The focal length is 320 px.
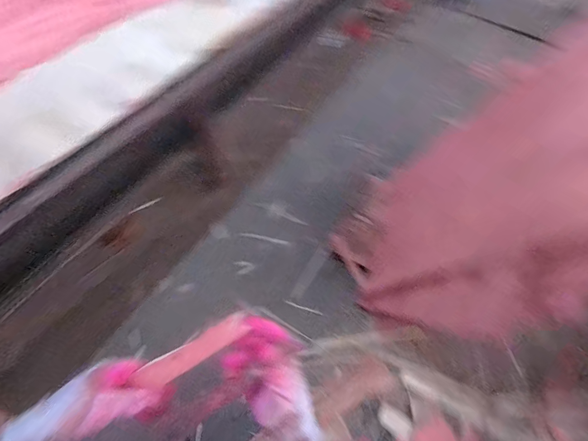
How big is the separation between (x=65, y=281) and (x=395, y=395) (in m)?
1.62

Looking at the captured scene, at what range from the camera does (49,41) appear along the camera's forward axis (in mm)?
1415

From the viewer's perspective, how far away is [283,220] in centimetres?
189.4

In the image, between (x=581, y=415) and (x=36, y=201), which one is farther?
(x=581, y=415)

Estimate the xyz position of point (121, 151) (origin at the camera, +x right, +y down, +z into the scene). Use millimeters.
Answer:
(-663, -265, 1244)

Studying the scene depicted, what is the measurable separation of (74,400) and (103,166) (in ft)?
3.39

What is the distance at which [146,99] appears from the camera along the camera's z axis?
4.107ft

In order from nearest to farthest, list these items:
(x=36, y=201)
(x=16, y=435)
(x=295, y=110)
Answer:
(x=16, y=435) → (x=36, y=201) → (x=295, y=110)

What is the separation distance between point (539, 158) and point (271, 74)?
1404 millimetres

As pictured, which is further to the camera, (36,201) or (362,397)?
(362,397)

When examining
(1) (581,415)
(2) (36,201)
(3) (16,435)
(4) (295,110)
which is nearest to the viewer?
(3) (16,435)

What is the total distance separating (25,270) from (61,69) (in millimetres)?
885

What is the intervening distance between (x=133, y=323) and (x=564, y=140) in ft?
6.03

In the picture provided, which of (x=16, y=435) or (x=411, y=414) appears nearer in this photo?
(x=16, y=435)

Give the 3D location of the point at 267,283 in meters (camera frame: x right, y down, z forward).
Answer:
(-0.139, 0.338, 1.732)

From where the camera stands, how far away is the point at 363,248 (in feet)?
5.55

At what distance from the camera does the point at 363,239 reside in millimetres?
1712

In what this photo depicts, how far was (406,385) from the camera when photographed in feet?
4.52

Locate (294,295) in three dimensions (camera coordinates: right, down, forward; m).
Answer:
(0.004, 0.397, 1.707)

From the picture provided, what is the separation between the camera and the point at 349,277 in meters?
1.68

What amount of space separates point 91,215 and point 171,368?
3.669 ft

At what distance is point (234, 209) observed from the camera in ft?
6.19

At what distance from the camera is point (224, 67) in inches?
60.54
